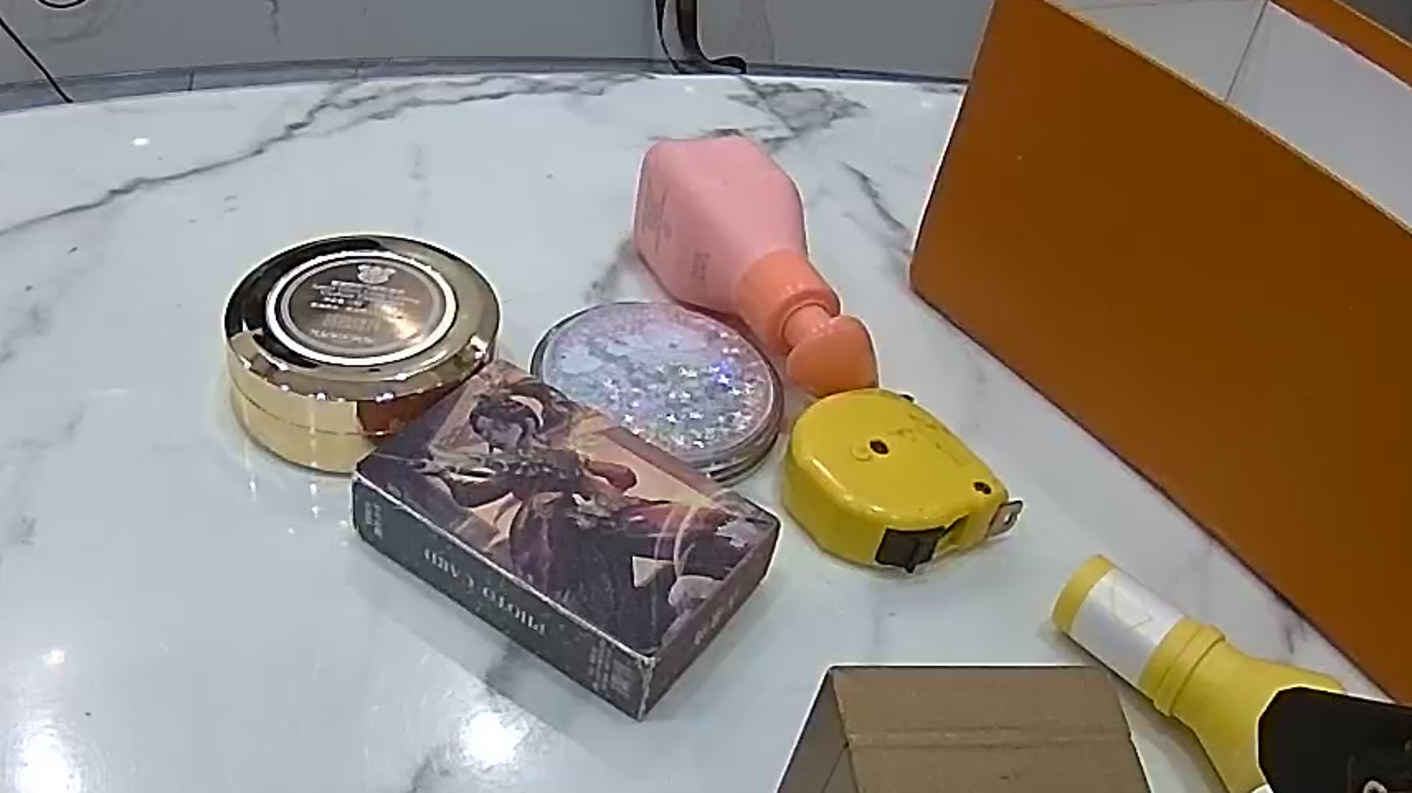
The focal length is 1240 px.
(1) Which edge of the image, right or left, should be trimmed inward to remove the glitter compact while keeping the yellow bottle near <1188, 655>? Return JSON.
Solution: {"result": "left"}
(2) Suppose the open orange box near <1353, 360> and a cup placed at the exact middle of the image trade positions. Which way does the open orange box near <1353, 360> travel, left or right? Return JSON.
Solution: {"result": "left"}
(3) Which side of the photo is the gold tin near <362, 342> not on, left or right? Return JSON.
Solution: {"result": "right"}
